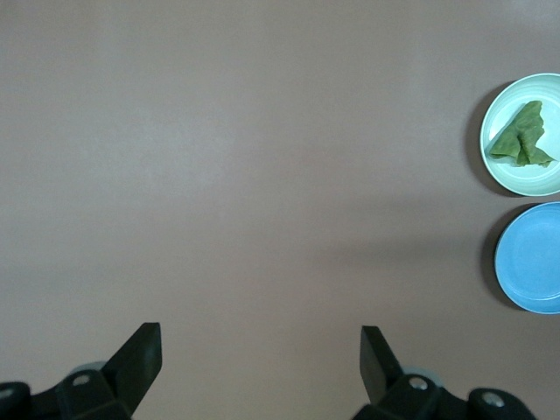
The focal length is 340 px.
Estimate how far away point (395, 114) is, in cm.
57.5
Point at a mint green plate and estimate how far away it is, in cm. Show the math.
Pixel: (531, 179)
Opposite edges: (520, 80), (520, 193)
Span in the image = 193 - 80 = 113 px
True span: about 18.7 cm
Distance = focal length * true span / span in the image = 340 * 18.7 / 113 = 56.3 cm
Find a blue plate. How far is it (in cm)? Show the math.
Pixel: (528, 249)
Opposite edges: (527, 210), (527, 309)
Span in the image = 309 - 210 = 99 px
True span: about 17.4 cm
Distance = focal length * true span / span in the image = 340 * 17.4 / 99 = 59.8 cm
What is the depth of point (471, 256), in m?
0.60
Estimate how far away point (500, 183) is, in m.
0.56
